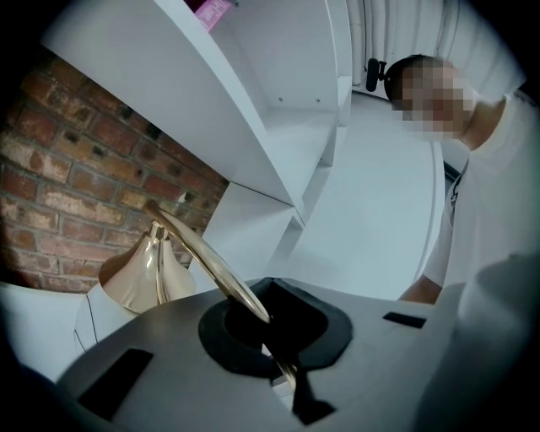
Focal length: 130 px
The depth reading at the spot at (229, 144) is 149 millimeters.
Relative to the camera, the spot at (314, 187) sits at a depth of 575 millimeters.
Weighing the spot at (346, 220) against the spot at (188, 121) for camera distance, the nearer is the spot at (188, 121).
